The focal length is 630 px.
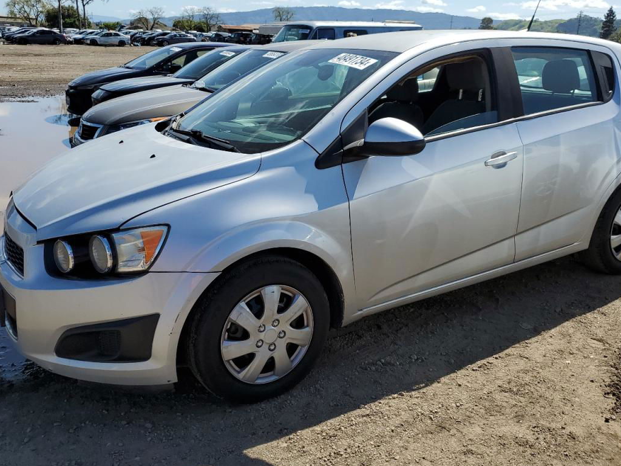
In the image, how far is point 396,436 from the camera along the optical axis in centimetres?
287

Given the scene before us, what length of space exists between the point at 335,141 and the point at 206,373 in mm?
1276

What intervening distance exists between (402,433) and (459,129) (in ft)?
5.62

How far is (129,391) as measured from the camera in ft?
10.6

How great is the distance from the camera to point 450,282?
11.9 feet

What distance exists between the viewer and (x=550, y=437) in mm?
2842

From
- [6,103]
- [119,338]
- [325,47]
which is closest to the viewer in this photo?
[119,338]

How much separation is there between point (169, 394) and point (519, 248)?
2235mm

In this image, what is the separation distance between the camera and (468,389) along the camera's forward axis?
3.25 metres

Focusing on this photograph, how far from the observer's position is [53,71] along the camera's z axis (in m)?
23.8

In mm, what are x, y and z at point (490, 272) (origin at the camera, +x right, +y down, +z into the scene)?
(1095, 240, 3807)

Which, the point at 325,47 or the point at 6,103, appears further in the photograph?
the point at 6,103

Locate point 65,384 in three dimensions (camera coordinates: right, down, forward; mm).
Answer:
(-1262, 780, 3291)

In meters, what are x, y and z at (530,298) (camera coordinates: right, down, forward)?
(1.53, 0.45, 4.33)

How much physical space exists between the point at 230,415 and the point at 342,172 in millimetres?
1300

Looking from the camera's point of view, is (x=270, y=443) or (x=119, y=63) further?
(x=119, y=63)

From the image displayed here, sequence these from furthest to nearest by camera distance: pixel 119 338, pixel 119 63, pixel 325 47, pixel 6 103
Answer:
pixel 119 63, pixel 6 103, pixel 325 47, pixel 119 338

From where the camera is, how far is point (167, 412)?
10.1 feet

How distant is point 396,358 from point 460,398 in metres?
0.49

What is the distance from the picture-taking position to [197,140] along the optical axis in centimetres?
356

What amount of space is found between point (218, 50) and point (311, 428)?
8.50 m

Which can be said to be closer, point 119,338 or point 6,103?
point 119,338

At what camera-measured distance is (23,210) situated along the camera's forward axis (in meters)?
3.17
